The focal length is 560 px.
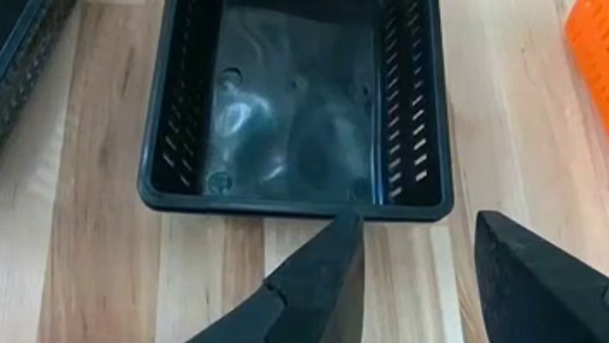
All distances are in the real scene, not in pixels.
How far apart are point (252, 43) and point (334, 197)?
90 mm

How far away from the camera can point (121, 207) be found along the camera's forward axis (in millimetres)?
255

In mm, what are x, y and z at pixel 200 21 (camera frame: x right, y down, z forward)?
(-47, -69, 261)

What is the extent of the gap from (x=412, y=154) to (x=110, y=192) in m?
0.133

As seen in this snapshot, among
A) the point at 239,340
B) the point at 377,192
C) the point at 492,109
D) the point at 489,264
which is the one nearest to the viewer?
the point at 239,340

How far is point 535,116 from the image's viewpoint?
29.4cm

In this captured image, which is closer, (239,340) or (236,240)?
(239,340)

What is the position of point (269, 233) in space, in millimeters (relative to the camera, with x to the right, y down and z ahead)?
(-15, 28, 257)

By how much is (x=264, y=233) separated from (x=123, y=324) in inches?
2.64

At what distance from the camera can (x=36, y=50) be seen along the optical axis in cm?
24.9

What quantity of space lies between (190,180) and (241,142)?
33mm

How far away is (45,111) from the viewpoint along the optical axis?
0.873 ft

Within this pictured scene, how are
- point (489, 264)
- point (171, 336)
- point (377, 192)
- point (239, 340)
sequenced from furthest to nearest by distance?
point (377, 192) → point (171, 336) → point (489, 264) → point (239, 340)

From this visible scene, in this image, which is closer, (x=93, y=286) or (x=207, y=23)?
(x=93, y=286)

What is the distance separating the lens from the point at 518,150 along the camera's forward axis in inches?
11.25

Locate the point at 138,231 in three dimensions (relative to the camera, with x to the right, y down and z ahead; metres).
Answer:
(-0.070, 0.026, 0.252)

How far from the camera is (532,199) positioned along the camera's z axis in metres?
0.277

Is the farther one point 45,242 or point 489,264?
point 45,242

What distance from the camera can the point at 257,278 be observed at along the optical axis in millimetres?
251

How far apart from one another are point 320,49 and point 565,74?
0.144 meters

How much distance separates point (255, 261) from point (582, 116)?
196 mm

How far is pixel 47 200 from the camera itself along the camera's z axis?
0.253 meters

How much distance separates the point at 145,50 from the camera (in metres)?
0.282
